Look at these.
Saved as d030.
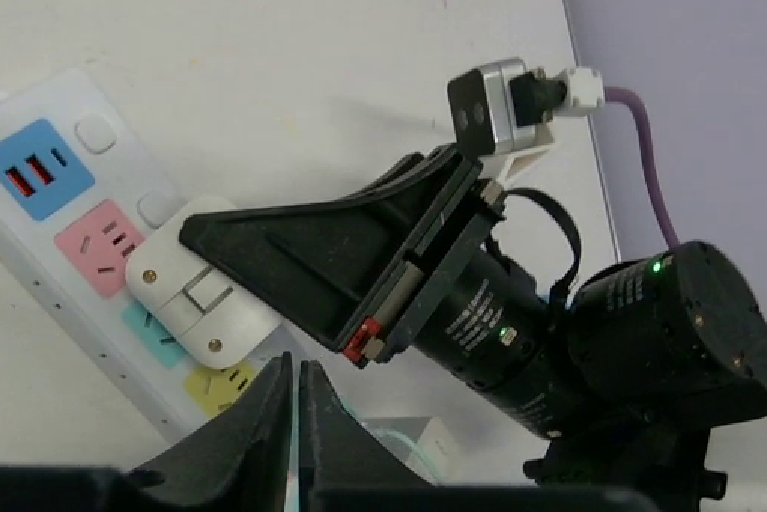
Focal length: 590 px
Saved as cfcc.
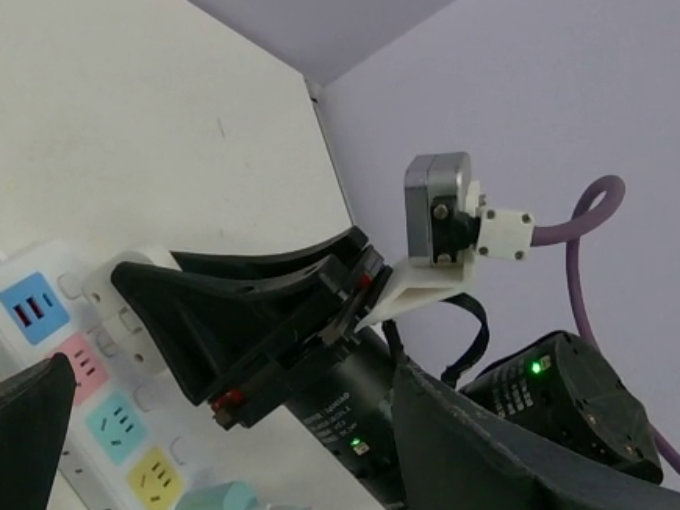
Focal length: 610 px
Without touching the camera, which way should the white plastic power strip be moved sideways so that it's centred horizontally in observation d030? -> Right.
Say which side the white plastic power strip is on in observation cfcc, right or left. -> Left.
